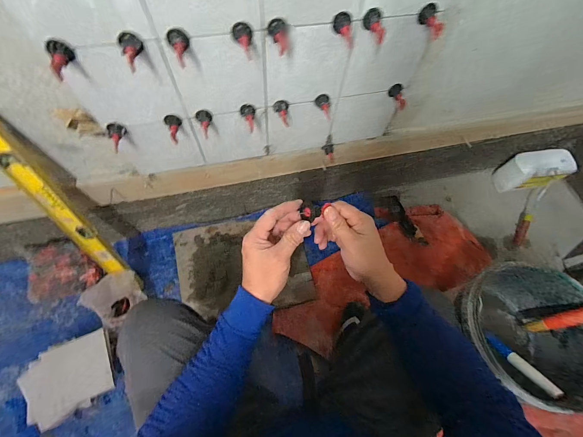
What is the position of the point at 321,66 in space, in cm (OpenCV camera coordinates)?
(5.3, -27.0, 49.5)

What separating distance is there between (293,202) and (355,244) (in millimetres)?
106

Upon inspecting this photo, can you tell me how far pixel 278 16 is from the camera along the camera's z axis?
1.323ft

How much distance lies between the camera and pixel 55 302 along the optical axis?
2.849ft

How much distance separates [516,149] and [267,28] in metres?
1.094

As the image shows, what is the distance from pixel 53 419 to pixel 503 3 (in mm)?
1318

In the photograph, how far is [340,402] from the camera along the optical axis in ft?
1.688

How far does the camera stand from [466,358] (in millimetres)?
422

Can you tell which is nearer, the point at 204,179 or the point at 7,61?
the point at 7,61

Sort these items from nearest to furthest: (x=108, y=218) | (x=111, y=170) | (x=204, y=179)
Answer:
1. (x=111, y=170)
2. (x=204, y=179)
3. (x=108, y=218)

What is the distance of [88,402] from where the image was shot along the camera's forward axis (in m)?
0.755

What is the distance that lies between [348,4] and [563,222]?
1.237 meters

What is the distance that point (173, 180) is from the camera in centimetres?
69.8

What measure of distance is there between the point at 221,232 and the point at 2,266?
65.7 cm

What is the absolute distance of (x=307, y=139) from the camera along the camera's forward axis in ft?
2.238

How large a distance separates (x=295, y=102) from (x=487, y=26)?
0.393m

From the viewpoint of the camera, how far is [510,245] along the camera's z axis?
109.9 centimetres

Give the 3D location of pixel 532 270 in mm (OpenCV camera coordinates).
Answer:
(651, 140, 752)

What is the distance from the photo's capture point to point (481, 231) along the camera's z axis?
3.879ft

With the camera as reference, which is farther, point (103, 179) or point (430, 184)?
point (430, 184)

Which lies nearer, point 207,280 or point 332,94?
point 332,94

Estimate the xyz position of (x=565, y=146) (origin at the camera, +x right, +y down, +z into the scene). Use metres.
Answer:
(0.992, -0.259, 1.006)

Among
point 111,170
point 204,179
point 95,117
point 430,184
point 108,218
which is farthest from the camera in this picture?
point 430,184
